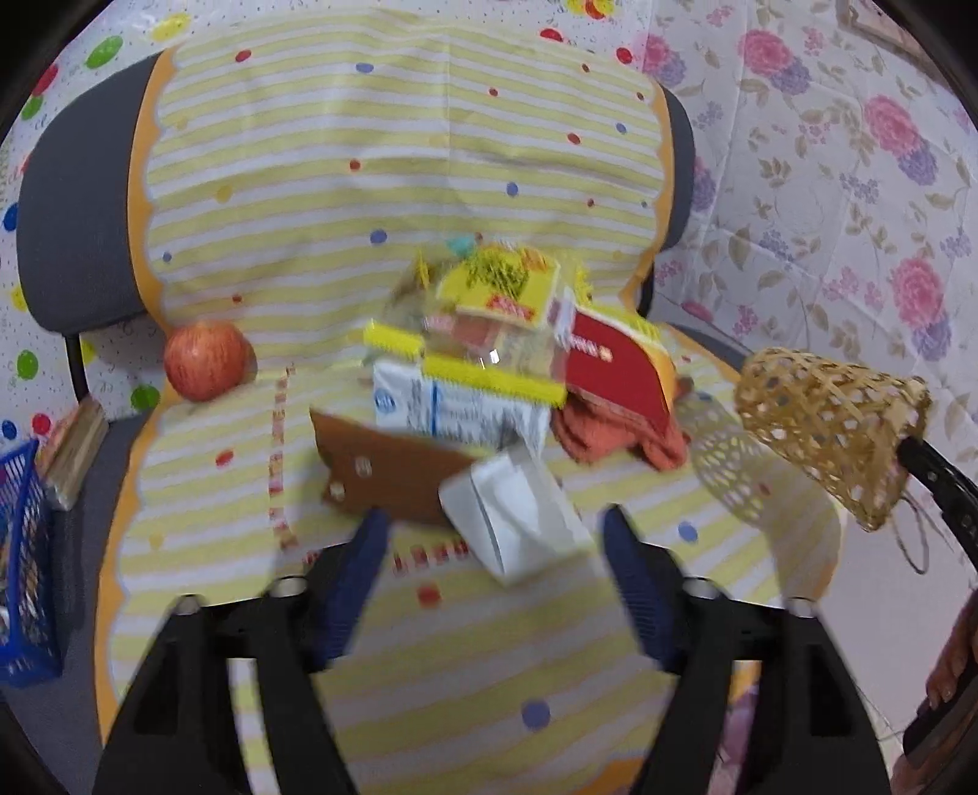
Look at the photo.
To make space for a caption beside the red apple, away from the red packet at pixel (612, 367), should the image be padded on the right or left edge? left
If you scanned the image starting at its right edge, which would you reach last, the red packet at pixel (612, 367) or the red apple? the red apple
